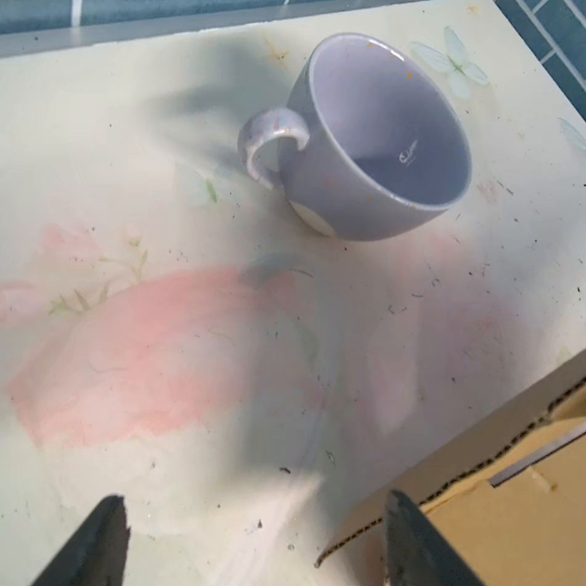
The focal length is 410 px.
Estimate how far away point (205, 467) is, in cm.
20.1
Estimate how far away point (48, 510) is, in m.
0.17
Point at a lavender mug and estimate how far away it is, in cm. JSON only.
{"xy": [379, 112], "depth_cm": 30.0}
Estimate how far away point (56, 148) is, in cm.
23.4
